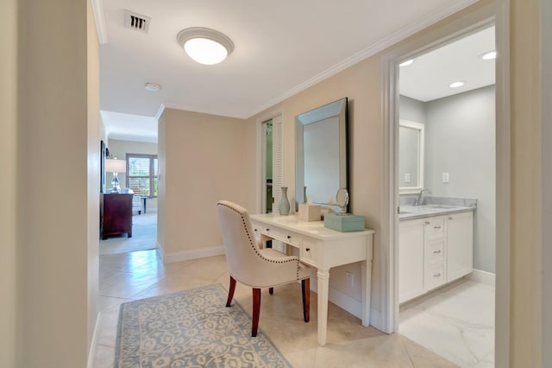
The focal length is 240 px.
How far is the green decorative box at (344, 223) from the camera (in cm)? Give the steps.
Opposite edges: (323, 221), (365, 223)
Actual size ≈ 31.9 cm
Size in the image = √((365 − 323)² + (223 − 221)²) = 42 px
Depth = focal length × actual size / size in the image = 240 × 31.9 / 42 = 182.3 cm
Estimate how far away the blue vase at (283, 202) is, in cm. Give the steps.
Opposite edges: (284, 186), (284, 215)
Actual size ≈ 32.0 cm
Size in the image = 215 − 186 = 29 px
Depth = focal length × actual size / size in the image = 240 × 32.0 / 29 = 264.8 cm
